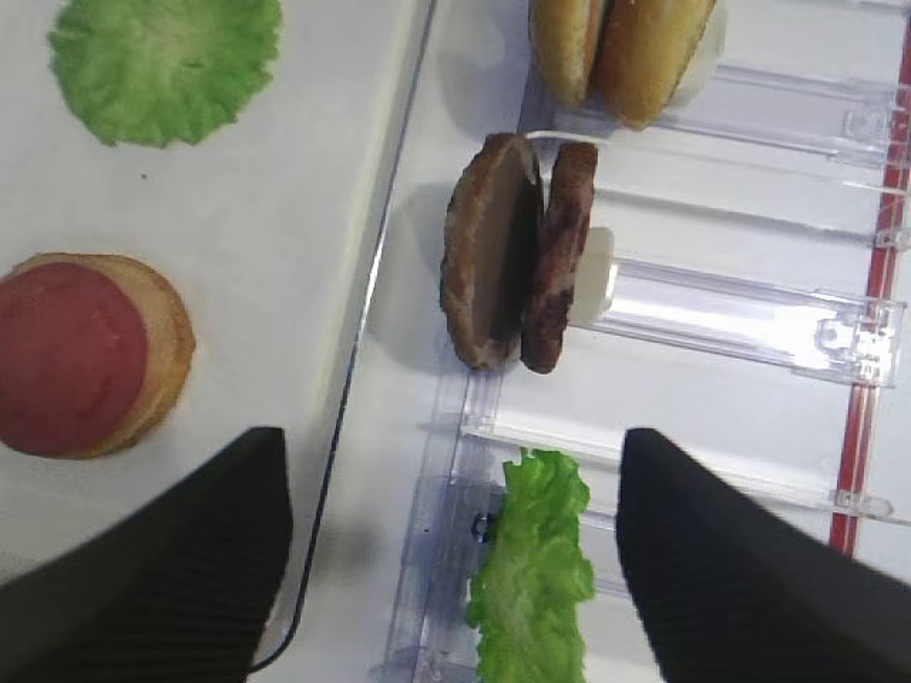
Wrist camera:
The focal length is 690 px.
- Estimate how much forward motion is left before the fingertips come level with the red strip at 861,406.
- roughly 167 millimetres
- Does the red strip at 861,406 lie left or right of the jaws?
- right
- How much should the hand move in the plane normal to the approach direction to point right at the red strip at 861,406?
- 179 millimetres to the right, 81 millimetres down
